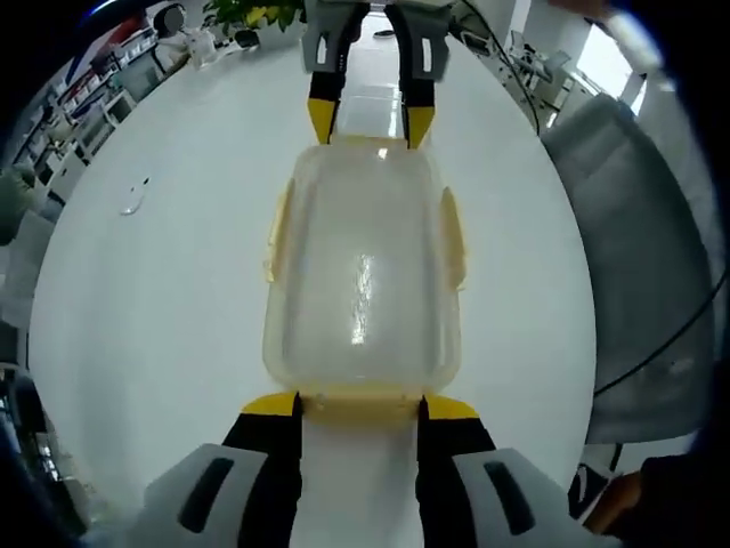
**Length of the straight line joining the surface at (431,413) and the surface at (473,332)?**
10.1 cm

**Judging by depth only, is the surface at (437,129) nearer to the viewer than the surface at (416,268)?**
no

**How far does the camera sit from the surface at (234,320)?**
16.9 cm

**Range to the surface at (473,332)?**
16.7 cm

